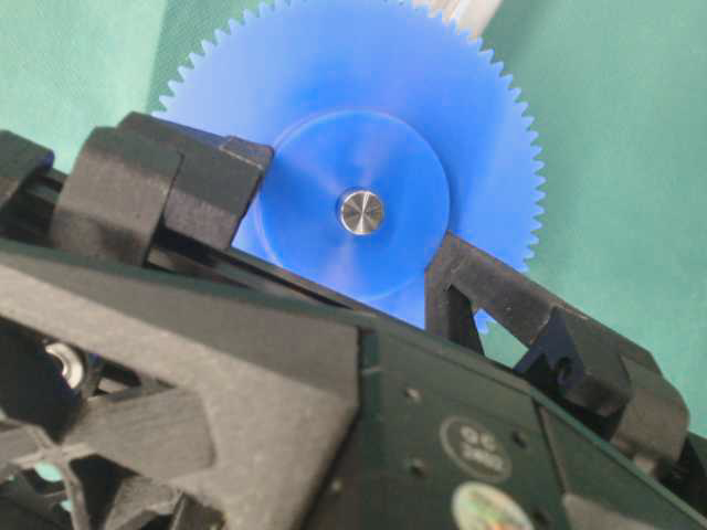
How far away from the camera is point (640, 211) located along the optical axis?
9.59 inches

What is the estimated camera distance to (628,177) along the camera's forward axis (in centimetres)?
24.1

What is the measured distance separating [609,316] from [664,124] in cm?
6.7

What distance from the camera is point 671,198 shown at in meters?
0.242

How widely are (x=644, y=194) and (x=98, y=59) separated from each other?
0.622ft

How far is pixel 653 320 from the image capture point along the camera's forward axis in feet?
0.825

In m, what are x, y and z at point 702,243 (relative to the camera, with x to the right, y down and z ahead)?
(0.121, -0.011, 0.245)

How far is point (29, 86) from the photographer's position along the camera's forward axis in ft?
0.803

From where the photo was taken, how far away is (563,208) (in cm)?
24.3

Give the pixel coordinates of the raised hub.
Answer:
[356,210]

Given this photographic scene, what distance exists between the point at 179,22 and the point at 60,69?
0.145 feet

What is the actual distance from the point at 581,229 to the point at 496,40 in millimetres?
69

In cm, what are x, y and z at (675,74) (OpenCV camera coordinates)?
(10.6, -6.5, 23.3)

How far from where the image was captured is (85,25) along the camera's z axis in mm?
239

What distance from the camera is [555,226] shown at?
0.245 meters
